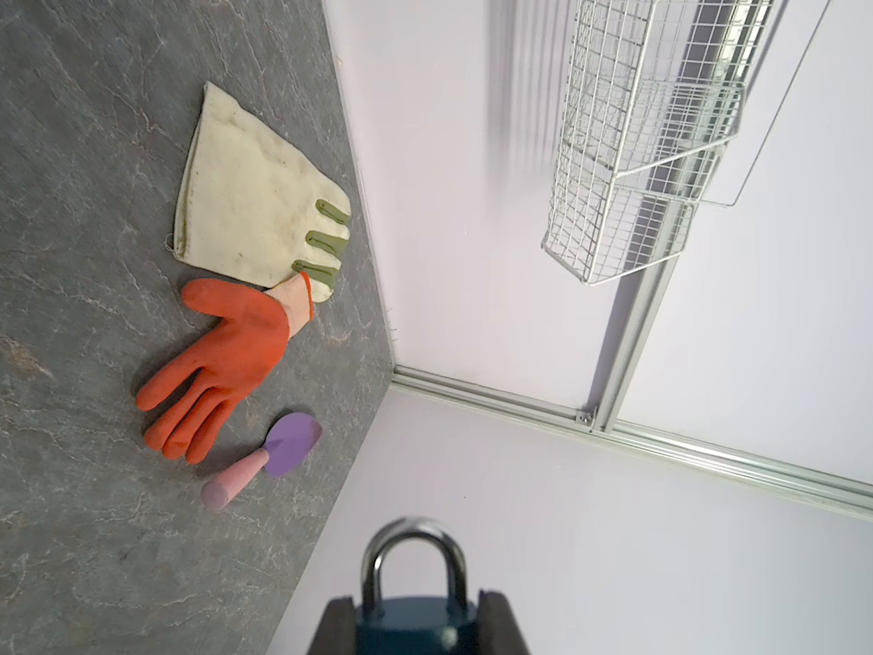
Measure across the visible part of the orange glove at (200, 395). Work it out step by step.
Physical span ≈ 15.4 cm
Edges: (173, 458), (248, 286)
Span in pixels = sqrt((248 - 173)^2 + (458 - 286)^2) = 188 px
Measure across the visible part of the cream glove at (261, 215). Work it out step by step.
Physical span ≈ 12.9 cm
Edges: (243, 280), (283, 139)
Span in pixels = sqrt((283 - 243)^2 + (280 - 139)^2) = 147 px
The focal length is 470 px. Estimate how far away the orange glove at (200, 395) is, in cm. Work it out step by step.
Depth = focal length * physical span / span in pixels = 470 * 15.4 / 188 = 38.5 cm
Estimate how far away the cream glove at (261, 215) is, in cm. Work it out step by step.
Depth = focal length * physical span / span in pixels = 470 * 12.9 / 147 = 41.2 cm
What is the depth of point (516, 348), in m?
0.80
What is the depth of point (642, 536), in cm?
74.0
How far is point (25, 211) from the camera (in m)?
0.26
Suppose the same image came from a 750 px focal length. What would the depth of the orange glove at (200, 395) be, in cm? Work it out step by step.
Depth = focal length * physical span / span in pixels = 750 * 15.4 / 188 = 61.4 cm
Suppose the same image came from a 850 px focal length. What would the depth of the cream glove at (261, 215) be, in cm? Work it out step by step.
Depth = focal length * physical span / span in pixels = 850 * 12.9 / 147 = 74.6 cm
